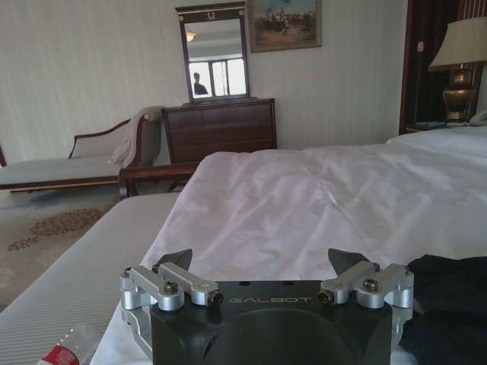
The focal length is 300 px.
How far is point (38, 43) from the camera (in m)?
3.255
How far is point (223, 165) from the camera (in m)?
1.398
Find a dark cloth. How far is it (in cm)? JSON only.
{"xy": [447, 334], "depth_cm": 35.4}
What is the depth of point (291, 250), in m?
0.619
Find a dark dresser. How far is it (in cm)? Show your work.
Position in the image: (202, 129)
Endpoints: (166, 137), (274, 119)
Size in the image = √((274 − 166)² + (137 − 119)²) = 109 px
True size ≈ 114.1 cm
Depth = focal length × true size ÷ size in the image = 300 × 114.1 ÷ 109 = 314.0 cm
